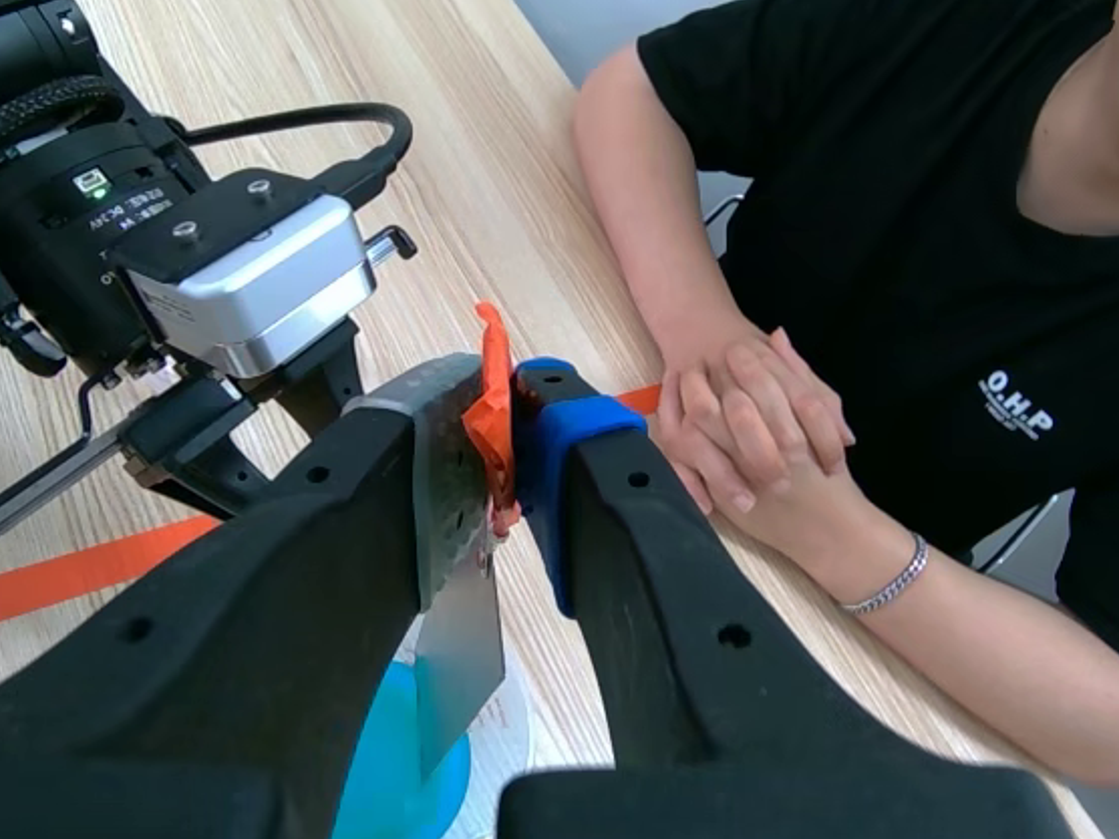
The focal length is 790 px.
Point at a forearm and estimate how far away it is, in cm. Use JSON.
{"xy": [634, 153], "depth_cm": 60.6}
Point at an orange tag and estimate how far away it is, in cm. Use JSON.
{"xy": [488, 423], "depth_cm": 11.0}
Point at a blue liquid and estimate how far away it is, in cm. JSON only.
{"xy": [393, 815], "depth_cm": 31.7}
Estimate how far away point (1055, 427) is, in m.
0.54
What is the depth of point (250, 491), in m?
0.25
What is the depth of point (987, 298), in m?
0.54
